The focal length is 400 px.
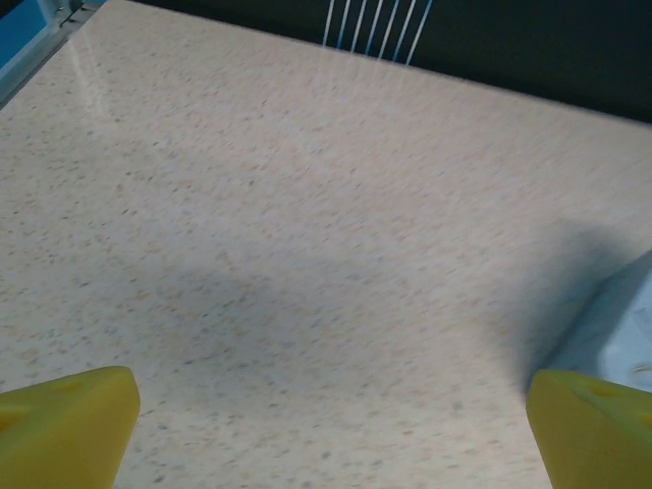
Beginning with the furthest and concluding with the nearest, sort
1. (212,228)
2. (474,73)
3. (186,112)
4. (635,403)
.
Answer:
(474,73)
(186,112)
(212,228)
(635,403)

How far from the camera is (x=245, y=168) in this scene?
1.146 ft

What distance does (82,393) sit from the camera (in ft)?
0.249

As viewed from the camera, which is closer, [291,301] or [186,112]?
[291,301]

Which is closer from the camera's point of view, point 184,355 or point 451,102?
point 184,355

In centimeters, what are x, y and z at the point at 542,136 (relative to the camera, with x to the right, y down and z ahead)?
(25.6, -12.8, 46.5)

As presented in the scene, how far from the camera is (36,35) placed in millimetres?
412

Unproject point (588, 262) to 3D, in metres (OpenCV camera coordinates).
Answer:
(0.241, 0.017, 0.361)

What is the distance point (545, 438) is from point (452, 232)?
0.277 m

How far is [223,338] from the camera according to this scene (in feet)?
0.853

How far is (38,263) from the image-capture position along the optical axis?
0.266 metres

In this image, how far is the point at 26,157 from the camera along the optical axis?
31.3cm

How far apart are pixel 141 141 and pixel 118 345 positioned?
0.186m

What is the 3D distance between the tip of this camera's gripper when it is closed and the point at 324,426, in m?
0.167

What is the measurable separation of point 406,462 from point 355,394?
1.93 inches

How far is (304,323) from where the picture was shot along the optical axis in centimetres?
27.6

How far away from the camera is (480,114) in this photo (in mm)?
466

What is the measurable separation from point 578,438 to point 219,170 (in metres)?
0.318

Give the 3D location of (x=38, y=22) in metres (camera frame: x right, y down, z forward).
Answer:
(-0.308, -0.237, 0.421)

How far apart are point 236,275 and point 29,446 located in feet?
0.745

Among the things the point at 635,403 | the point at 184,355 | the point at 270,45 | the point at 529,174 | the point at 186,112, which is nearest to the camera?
the point at 635,403

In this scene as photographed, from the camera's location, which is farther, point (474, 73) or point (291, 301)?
point (474, 73)

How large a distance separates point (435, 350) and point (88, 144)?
0.326 metres

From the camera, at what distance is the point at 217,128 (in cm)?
37.2

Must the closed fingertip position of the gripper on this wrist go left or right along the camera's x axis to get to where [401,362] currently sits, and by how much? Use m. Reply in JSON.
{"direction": "right", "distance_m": 0.051}

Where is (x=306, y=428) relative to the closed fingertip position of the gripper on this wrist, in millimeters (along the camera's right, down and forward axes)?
(-13, 77, 145)

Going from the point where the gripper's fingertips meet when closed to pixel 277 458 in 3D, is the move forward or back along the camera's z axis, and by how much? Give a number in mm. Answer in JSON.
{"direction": "forward", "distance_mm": 133}
